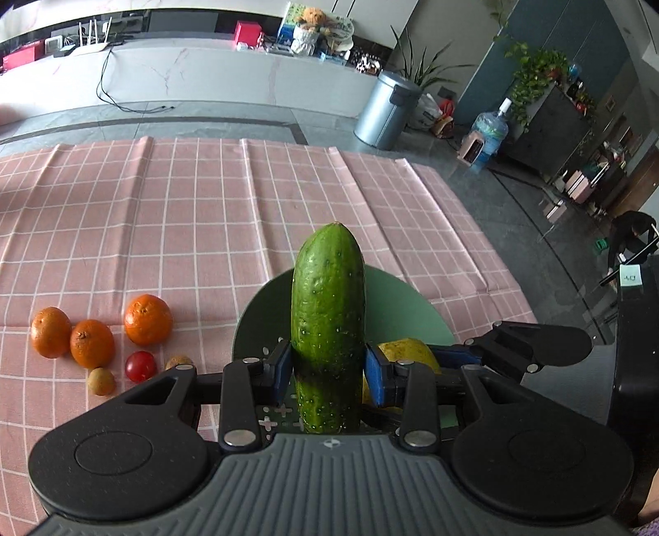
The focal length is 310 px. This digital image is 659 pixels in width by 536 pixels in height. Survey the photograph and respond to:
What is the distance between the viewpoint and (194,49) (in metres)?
1.05

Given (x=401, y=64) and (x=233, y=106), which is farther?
(x=401, y=64)

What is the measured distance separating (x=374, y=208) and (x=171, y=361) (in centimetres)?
36.6

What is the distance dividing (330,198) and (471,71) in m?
2.25

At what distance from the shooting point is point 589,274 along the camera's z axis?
1.83m

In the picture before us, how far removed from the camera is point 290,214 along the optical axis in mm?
398

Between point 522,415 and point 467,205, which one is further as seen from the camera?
point 467,205

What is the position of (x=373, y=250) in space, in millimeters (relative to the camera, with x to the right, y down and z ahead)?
(57, -33, 410)

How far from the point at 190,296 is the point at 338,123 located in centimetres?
156.9

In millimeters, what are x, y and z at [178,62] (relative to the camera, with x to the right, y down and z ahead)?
(-734, -1020, 1072)

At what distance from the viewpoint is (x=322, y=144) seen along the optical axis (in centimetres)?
135.9

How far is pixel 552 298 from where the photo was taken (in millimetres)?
1350

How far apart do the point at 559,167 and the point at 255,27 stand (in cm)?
330.8

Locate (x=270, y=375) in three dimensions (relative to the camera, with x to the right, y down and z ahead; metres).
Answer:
(-0.021, 0.035, 0.102)

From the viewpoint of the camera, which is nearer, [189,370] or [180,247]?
[189,370]

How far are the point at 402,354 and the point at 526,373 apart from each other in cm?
8.2

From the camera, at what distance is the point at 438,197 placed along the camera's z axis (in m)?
0.57

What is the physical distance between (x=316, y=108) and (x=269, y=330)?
5.444ft

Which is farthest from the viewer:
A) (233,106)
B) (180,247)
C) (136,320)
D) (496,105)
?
(496,105)

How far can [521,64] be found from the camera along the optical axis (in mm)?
1683

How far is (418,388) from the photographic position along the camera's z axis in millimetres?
83

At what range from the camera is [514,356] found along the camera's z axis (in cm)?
16.4

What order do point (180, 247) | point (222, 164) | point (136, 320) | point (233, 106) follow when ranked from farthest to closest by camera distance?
point (233, 106), point (222, 164), point (180, 247), point (136, 320)
